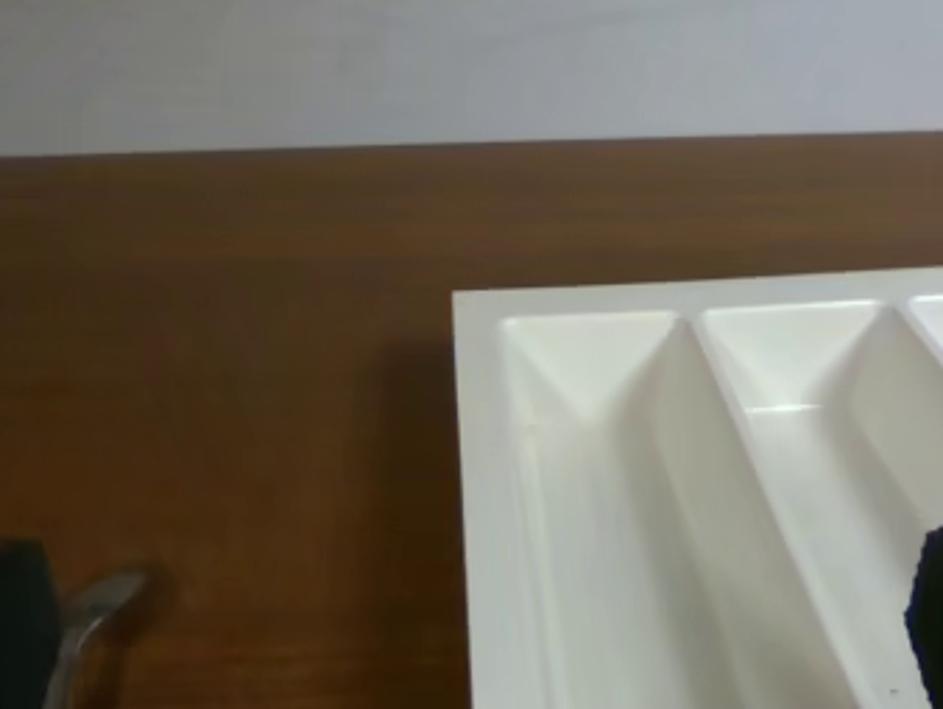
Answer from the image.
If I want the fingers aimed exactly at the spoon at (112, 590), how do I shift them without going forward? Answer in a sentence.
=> Move 125 mm left and 156 mm down to align with the spoon at (112, 590).
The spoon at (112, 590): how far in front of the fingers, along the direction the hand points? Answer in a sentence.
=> I'd say 147 mm.
